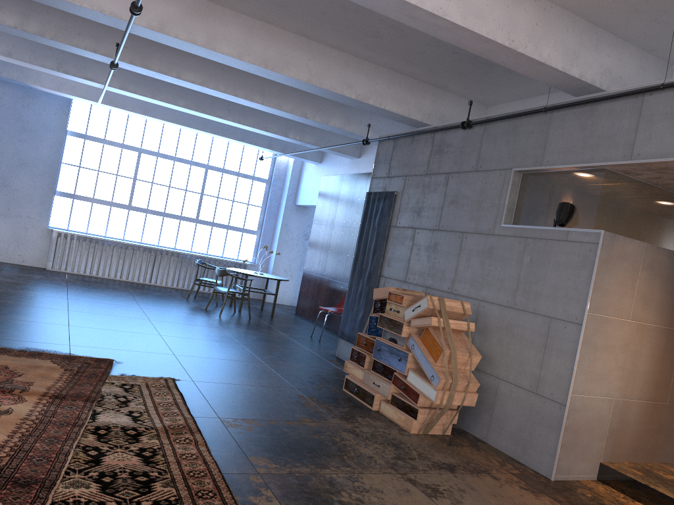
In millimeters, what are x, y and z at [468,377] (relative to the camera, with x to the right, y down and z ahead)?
(1005, 1062, 5493)

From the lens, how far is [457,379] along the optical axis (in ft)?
17.5

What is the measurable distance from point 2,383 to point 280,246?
32.8ft

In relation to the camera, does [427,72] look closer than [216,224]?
Yes

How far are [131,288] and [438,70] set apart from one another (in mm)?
7967

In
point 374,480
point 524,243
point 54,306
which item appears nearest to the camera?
point 374,480

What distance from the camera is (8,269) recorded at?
438 inches

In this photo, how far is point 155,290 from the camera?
40.3ft

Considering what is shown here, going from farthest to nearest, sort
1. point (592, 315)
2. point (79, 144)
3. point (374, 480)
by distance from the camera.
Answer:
point (79, 144), point (592, 315), point (374, 480)

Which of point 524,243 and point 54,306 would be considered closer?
point 524,243

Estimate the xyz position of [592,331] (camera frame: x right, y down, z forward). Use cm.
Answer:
(195, 56, 493)

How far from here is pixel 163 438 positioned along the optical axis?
4083mm

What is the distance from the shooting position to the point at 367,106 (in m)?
7.52

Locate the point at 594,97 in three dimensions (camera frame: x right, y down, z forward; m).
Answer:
(2.07, -1.49, 5.19)

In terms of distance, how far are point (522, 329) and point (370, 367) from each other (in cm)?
191

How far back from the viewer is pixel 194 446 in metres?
4.04

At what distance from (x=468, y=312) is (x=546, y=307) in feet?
2.58

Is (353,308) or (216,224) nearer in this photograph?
(353,308)

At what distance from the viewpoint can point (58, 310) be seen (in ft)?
26.5

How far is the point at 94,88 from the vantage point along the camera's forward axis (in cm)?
1112

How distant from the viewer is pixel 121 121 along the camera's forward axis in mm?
12954

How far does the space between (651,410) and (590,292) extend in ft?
4.81

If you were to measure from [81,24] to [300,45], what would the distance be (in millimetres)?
2951
